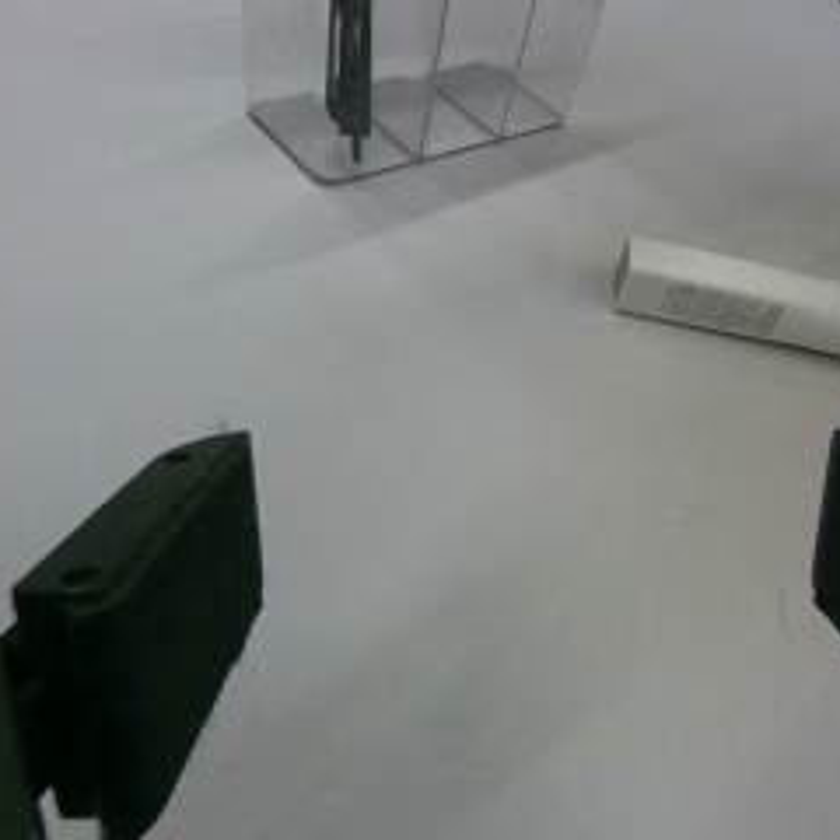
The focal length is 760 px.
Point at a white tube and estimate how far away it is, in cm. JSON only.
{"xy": [719, 292], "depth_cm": 24.7}
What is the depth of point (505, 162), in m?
0.307
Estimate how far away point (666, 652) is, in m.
0.179
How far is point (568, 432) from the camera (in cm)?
21.8
